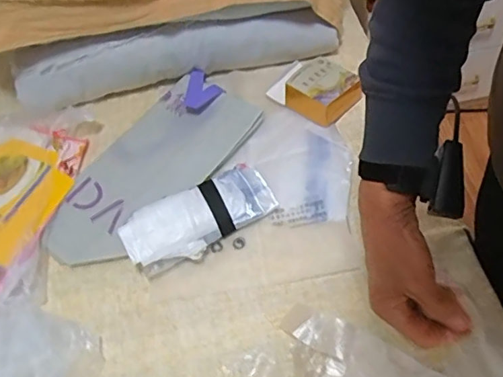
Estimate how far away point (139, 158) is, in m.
0.755
